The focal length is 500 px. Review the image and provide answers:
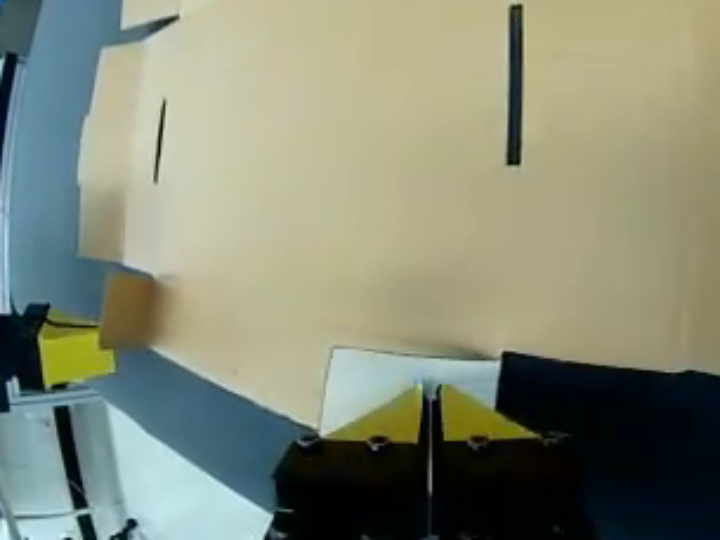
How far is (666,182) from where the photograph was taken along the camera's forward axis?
0.093m

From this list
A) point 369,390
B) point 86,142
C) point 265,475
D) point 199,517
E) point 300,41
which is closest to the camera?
point 369,390

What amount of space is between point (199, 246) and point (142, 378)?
104mm

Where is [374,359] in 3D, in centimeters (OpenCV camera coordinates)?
(0.3, 2.3, 12.8)

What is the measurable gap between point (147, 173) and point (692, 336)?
0.257 metres

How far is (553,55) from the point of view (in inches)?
4.29

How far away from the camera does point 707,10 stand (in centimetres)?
8.2

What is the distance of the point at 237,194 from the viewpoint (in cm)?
19.4

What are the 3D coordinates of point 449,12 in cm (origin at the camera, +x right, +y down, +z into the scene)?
(2.4, -7.4, 12.8)

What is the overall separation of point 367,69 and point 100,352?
17.3cm

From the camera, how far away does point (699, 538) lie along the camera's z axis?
0.088m

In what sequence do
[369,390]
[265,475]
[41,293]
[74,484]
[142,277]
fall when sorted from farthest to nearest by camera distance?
[74,484]
[41,293]
[142,277]
[265,475]
[369,390]

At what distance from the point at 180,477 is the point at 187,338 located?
1.922 m

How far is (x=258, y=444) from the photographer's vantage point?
19.2 centimetres

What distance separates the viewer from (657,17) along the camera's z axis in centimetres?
9.0

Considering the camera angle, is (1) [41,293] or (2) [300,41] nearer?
(2) [300,41]

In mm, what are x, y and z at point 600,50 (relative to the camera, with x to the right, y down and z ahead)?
(57, -52, 101)

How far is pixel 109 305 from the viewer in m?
0.217

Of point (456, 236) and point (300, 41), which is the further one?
point (300, 41)

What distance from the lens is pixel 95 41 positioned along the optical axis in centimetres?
34.5

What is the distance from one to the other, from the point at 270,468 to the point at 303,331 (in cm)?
6.5

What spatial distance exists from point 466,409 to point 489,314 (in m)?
0.033

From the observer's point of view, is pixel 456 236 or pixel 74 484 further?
pixel 74 484
